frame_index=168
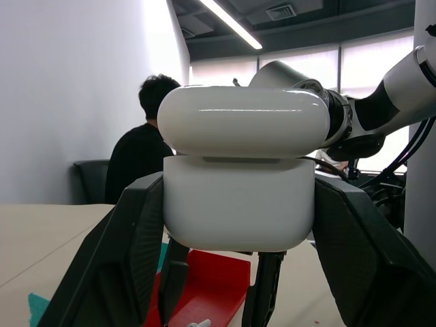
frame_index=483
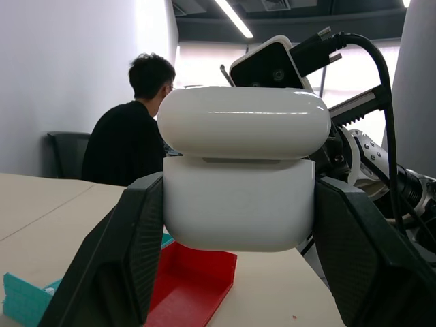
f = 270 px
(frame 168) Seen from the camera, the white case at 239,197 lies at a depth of 3in.
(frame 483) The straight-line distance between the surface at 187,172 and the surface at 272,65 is 5in.
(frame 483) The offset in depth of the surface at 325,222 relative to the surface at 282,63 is -4in.
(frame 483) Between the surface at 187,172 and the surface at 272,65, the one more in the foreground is the surface at 187,172.
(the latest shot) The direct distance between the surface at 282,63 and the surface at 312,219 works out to 5in.
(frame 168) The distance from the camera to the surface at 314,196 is 3in.
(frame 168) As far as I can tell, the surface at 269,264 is 6in from the camera.
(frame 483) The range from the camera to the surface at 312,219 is 4in.
